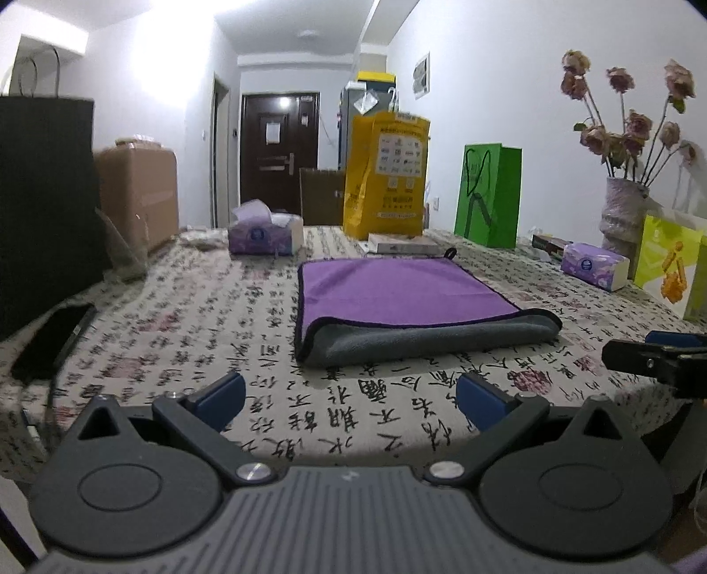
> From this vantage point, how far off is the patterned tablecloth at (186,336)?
31.6 centimetres
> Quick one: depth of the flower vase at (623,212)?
56.9 centimetres
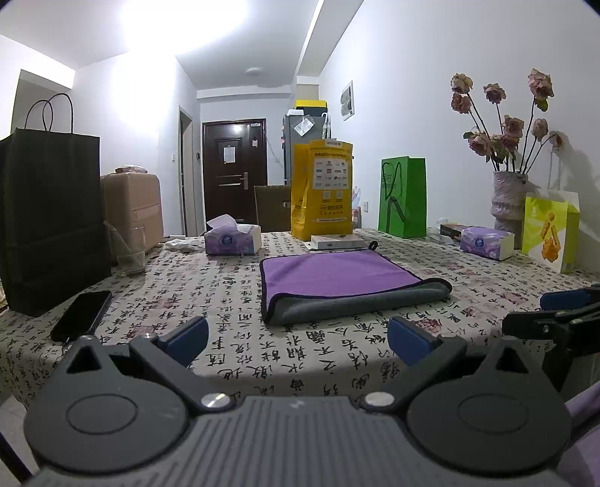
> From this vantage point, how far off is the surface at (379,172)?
202.1 centimetres
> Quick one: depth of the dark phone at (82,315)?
32.5 centimetres
